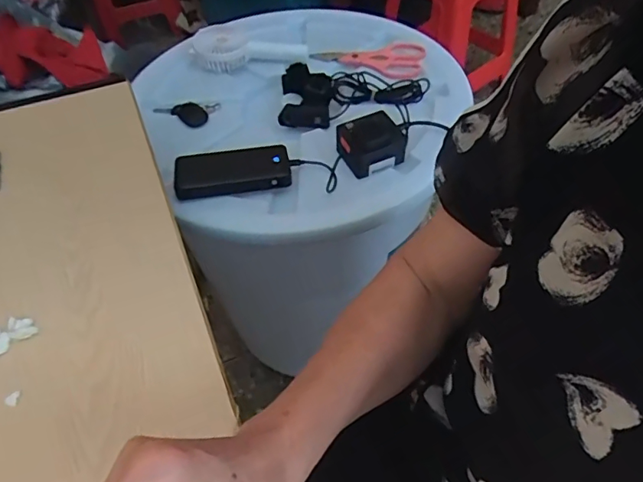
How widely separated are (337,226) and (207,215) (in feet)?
0.56

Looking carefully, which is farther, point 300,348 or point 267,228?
point 300,348

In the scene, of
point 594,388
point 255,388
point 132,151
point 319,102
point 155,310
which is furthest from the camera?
point 255,388

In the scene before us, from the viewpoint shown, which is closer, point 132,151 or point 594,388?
point 594,388

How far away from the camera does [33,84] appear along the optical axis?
111.8cm

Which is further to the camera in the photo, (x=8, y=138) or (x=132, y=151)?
(x=132, y=151)

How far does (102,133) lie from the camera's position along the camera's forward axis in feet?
2.28

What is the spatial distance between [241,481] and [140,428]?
173mm

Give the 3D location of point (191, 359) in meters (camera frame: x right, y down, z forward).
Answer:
(-0.112, 0.102, 0.429)

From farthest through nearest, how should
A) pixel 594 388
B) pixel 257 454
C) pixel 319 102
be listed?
pixel 319 102
pixel 257 454
pixel 594 388

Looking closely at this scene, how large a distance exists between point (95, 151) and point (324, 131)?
1.094ft

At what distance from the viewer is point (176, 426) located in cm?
39.2

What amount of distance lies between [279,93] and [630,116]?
711mm

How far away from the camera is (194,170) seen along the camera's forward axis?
0.68 meters

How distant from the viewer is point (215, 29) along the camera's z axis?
0.92 metres

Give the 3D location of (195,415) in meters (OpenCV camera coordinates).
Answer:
(-0.101, 0.140, 0.397)

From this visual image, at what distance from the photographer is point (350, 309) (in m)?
0.39

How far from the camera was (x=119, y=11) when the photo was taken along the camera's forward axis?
213.4 centimetres

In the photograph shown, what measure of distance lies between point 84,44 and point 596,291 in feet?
3.93

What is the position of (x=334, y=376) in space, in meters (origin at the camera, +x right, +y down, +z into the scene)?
(0.009, 0.091, 0.334)

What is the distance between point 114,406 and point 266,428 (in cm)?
17.5

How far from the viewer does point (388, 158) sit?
695 mm

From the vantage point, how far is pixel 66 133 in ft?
2.21
